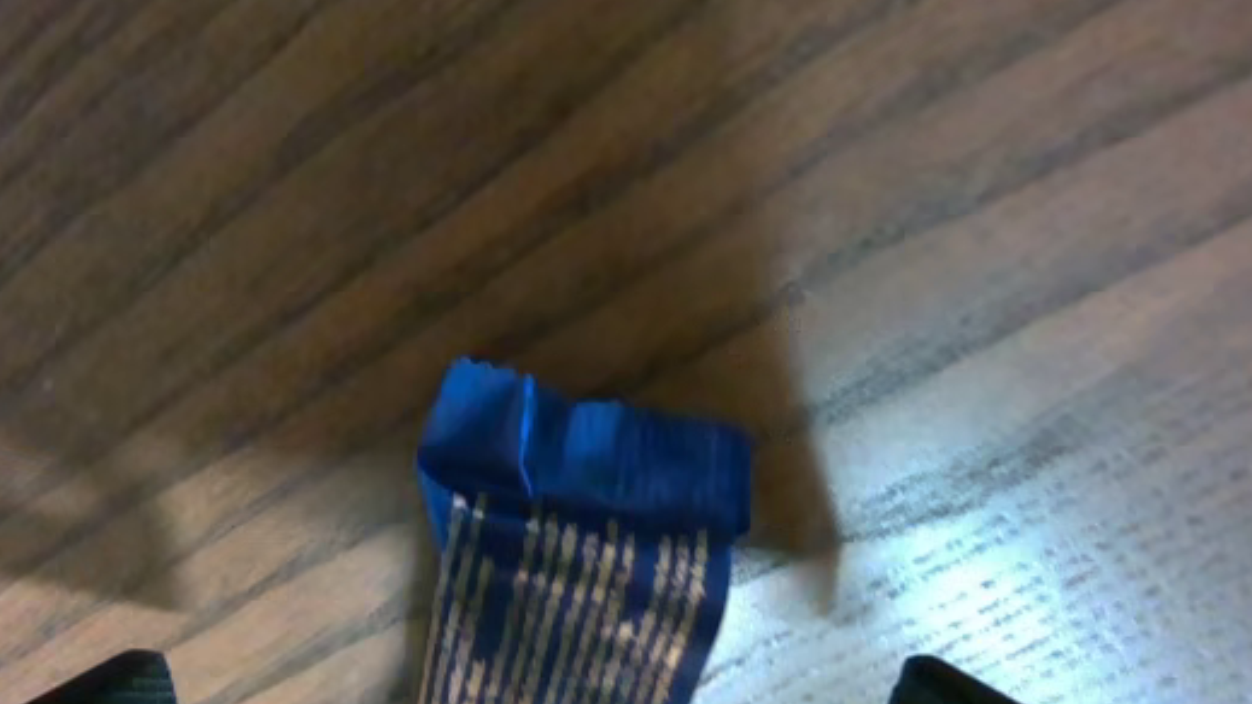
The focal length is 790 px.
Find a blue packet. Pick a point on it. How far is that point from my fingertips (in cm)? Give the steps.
Where the fingertips would meet: pixel (515, 695), depth ~ 9.5 cm
Blue packet: pixel (584, 493), depth ~ 8.6 cm
Forward = object depth - fingertip depth = 8.6 - 9.5 = -0.9 cm
Right of the fingertips ~ 0.8 cm
Down from the fingertips ~ -2.6 cm
Straight-line distance = sqrt(forward**2 + right**2 + down**2) = sqrt((-0.9)**2 + 0.8**2 + (-2.6)**2) = 2.9 cm
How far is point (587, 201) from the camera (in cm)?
8.6
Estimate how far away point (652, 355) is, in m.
0.092
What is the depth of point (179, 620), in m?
0.108
